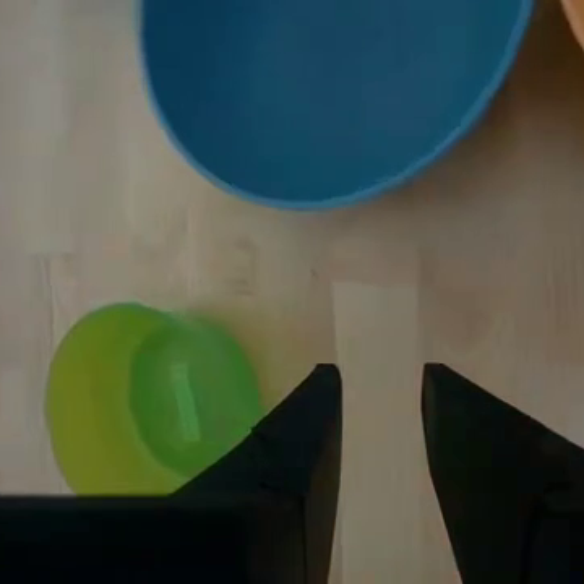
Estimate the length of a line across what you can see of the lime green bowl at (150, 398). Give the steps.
Physical size: about 11.5 cm
Edges: (47, 399), (258, 399)
Size in pixels = 258 - 47 = 211 px
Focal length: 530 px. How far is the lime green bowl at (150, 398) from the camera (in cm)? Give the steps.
Distance = focal length * physical size / size in pixels = 530 * 11.5 / 211 = 28.9 cm
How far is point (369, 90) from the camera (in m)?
0.231
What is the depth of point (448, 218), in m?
0.234
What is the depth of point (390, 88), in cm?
22.8
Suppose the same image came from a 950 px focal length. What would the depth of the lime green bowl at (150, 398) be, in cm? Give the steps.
Distance = focal length * physical size / size in pixels = 950 * 11.5 / 211 = 51.8 cm
